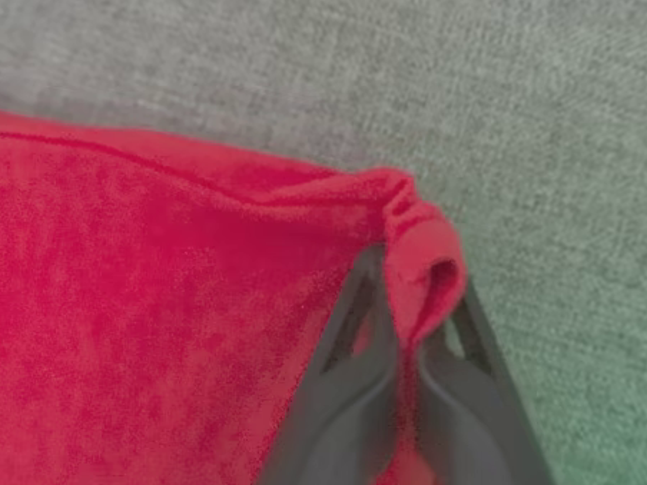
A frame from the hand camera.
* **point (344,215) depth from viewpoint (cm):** 10.7
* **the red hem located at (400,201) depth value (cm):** 10.1
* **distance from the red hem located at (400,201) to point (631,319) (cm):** 4.5
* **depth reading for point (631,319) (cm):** 11.4
